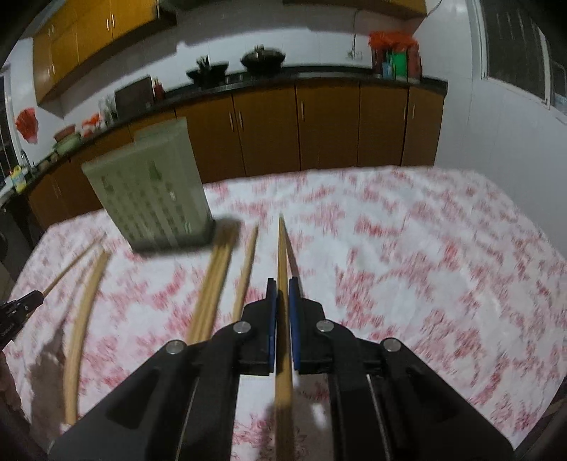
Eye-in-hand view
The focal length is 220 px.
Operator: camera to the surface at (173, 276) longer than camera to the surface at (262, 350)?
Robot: yes
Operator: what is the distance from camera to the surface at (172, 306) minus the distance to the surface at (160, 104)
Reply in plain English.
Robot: About -37.7 inches.
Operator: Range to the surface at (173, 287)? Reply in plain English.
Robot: Somewhere near 8.4 inches.
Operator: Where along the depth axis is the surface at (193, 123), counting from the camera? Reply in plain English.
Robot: I'd say 46.1 inches.
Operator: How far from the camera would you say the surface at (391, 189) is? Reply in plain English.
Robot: Depth: 12.9 inches.
